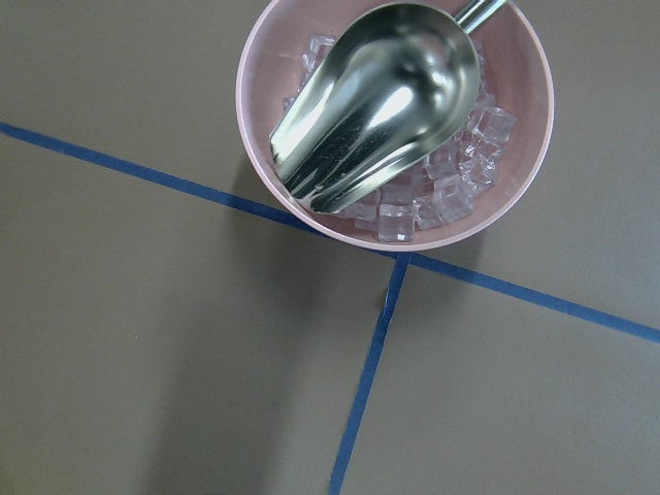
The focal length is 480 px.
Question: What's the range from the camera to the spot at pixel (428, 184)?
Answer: 0.340m

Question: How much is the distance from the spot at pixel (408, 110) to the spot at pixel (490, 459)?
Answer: 0.266m

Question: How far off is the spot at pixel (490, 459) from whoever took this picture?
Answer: 0.364m

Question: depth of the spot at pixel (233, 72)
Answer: 0.400m

